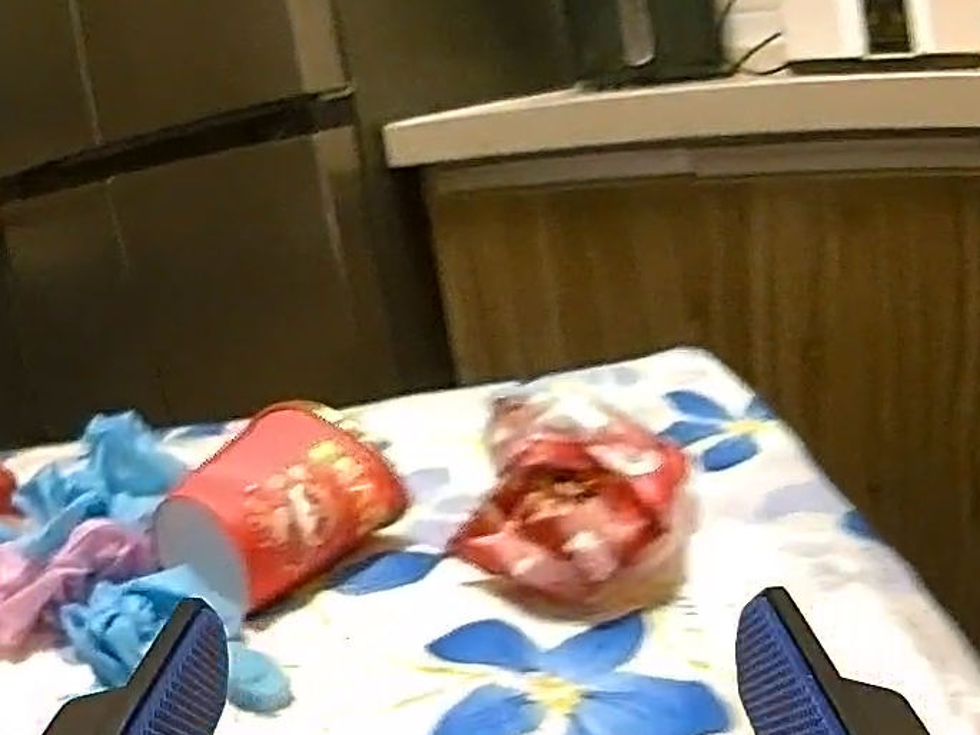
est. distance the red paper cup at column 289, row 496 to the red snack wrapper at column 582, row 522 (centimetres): 10.9
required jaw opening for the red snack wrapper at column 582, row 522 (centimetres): 7.4
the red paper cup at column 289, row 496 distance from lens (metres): 0.319
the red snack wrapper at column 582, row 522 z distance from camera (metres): 0.307
